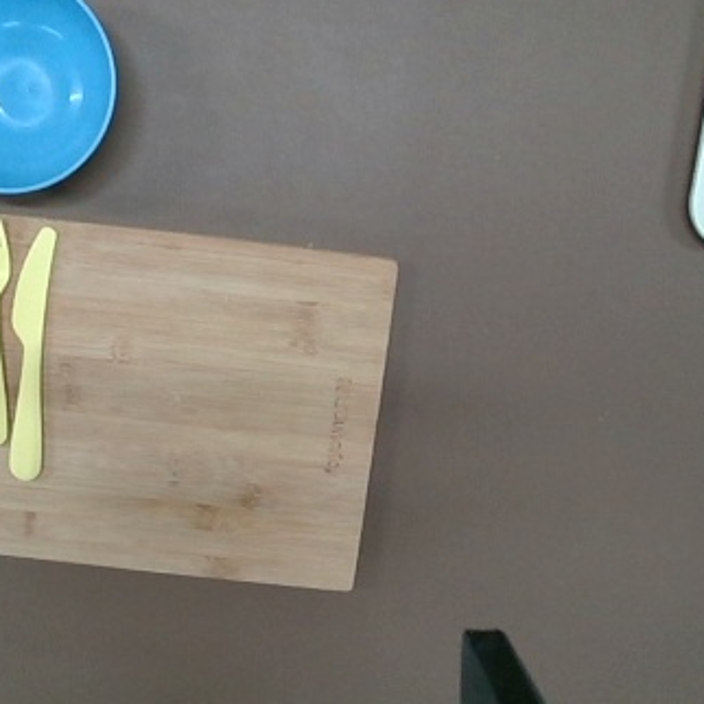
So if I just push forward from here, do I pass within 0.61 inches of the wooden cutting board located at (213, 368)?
Nope

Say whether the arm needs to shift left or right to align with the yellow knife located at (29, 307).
Left!

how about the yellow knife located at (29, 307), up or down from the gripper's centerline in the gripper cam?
Move the hand up.

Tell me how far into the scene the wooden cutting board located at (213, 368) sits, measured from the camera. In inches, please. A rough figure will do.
23 inches from the camera.

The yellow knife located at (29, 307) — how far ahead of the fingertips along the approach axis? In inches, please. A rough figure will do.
Approx. 16 inches.

